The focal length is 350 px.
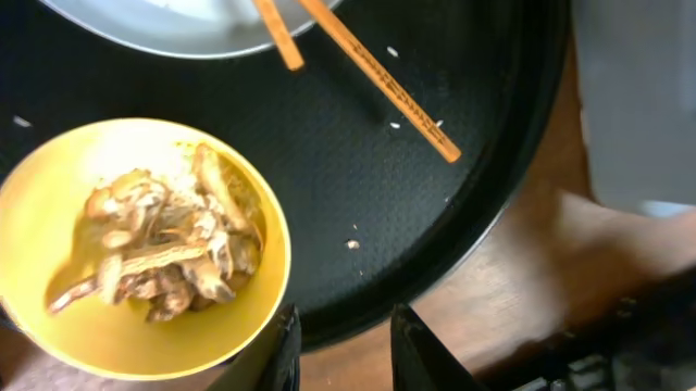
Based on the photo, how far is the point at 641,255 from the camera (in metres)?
0.264

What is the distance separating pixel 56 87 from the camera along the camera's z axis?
0.565 feet

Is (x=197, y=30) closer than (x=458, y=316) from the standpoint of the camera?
Yes

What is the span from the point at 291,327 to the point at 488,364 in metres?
0.238

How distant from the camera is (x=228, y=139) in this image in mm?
192

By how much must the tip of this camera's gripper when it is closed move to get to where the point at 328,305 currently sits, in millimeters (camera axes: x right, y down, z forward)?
(-11, 36, 128)

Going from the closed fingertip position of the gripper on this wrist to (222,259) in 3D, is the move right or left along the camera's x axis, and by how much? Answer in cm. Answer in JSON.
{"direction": "left", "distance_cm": 6.5}

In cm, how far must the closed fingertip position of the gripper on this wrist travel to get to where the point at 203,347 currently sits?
11.4

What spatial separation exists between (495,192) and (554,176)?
0.056 meters

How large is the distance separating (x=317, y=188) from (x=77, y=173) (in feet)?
0.384

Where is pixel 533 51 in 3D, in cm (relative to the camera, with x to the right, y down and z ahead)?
(10.6, -8.3, 20.1)

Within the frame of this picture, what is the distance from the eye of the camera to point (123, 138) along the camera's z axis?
0.158 metres

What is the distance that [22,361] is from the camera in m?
0.201

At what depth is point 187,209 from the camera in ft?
0.578

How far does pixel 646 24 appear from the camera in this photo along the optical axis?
17.3cm

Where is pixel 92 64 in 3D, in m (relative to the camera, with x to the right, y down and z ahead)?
(-0.126, -0.065, 0.173)

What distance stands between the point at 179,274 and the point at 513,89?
0.695 ft

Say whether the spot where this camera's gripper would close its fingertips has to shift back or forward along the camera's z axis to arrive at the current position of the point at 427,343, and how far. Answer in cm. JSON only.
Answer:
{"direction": "back", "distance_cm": 2.6}

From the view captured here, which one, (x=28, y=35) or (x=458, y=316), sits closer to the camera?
(x=28, y=35)

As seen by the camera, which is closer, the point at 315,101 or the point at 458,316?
the point at 315,101

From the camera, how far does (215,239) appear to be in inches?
7.10

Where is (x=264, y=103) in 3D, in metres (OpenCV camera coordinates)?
(-0.045, -0.050, 0.191)

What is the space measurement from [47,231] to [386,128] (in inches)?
6.97

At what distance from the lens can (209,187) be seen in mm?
175

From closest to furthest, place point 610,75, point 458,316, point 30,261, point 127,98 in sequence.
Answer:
point 30,261, point 127,98, point 610,75, point 458,316

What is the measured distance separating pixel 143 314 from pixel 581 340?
1.004ft

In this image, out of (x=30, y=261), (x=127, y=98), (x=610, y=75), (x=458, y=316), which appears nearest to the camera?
(x=30, y=261)
